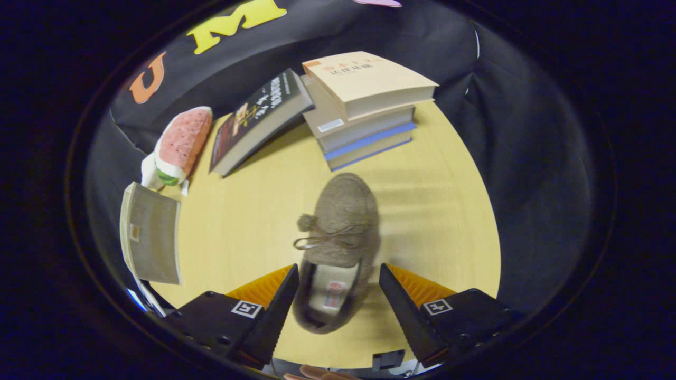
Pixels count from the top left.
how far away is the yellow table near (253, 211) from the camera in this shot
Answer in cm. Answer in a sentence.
From where the picture was taken, the yellow table near (253, 211) is about 26.8 cm away.
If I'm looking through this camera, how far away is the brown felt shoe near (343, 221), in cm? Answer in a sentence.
In camera coordinates, the brown felt shoe near (343, 221) has a depth of 16.3 cm.
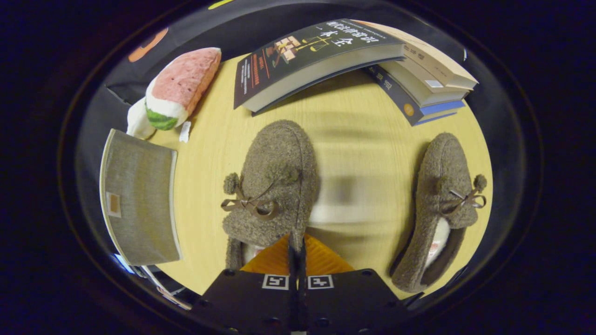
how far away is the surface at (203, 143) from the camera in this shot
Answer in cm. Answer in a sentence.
From where the picture was taken, the surface at (203, 143) is about 23.2 cm away.
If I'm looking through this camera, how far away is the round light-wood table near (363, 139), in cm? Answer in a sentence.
In camera coordinates, the round light-wood table near (363, 139) has a depth of 18.9 cm.
